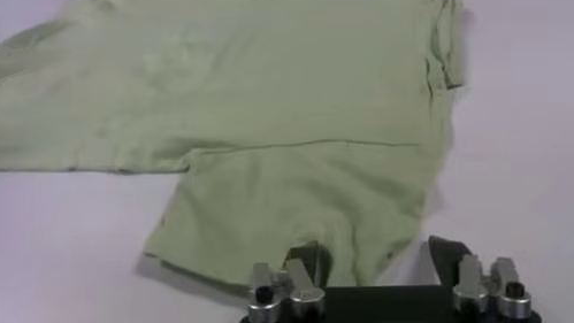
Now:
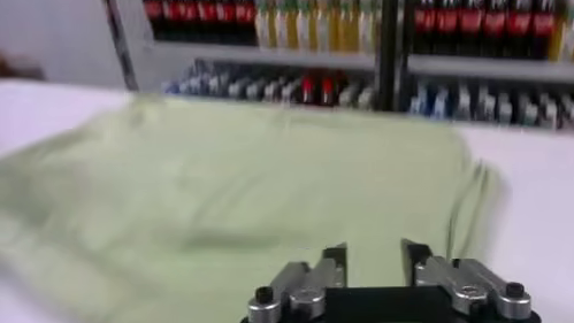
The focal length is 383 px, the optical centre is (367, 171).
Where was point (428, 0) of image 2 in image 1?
out of view
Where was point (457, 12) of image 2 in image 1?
out of view
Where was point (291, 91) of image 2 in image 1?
out of view
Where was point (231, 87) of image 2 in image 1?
out of view
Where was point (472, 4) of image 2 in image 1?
out of view
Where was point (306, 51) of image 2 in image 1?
out of view
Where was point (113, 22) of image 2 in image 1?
out of view
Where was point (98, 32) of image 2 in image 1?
out of view
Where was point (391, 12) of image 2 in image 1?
out of view
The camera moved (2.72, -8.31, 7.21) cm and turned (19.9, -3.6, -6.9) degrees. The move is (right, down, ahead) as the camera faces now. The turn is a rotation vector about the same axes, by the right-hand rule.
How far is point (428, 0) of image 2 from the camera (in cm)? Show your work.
In image 1: out of view, so can't triangulate
Depth by eye: about 116.8 cm
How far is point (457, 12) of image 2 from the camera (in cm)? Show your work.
In image 1: out of view, so can't triangulate
Depth by eye: about 116.9 cm
